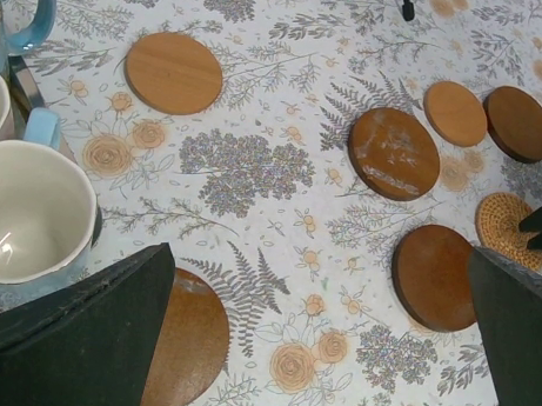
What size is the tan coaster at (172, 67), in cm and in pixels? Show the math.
Actual size ≈ 8.8 cm
Edge pixels: (126, 74), (221, 74)
Size in pixels = 221 - 126 = 95 px
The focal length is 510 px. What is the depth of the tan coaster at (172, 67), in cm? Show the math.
Depth = focal length × actual size / size in pixels = 510 × 8.8 / 95 = 47.2 cm
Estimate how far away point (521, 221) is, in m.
0.538
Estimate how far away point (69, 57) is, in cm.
45.1
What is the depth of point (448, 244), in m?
0.528
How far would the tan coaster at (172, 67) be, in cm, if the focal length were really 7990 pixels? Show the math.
Depth = focal length × actual size / size in pixels = 7990 × 8.8 / 95 = 740.1 cm
